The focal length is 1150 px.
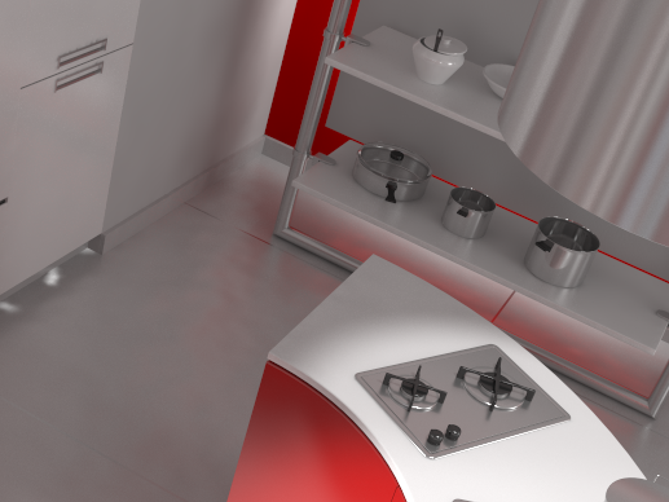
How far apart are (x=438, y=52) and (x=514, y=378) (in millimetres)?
1658

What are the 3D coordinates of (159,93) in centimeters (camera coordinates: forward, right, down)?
(428, -65, -58)

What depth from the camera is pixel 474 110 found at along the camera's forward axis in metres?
4.07

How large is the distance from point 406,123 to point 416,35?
364 mm

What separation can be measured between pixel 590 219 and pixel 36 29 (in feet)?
7.45

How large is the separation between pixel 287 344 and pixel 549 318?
2.39 meters

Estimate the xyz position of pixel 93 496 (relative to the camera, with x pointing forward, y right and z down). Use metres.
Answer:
(3.31, -0.70, 0.72)

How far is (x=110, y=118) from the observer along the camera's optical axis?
403 centimetres

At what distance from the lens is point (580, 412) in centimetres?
274

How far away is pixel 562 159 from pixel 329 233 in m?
3.12

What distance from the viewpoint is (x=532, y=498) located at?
242 cm

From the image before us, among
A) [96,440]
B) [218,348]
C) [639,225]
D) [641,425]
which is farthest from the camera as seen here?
[641,425]

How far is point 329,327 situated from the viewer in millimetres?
2771

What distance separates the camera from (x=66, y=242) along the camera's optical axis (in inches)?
162

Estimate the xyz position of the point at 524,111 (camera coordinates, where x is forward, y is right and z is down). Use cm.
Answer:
(195, 32, -23)

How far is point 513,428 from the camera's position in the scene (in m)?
2.61

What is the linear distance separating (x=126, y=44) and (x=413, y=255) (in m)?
1.67

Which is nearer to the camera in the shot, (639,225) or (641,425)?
(639,225)

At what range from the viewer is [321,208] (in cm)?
513

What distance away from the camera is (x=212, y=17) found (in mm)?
4415

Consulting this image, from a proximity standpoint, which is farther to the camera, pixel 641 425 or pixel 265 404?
pixel 641 425

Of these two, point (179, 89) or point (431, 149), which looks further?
point (431, 149)

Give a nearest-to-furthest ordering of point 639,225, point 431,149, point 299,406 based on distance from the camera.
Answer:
point 639,225 → point 299,406 → point 431,149
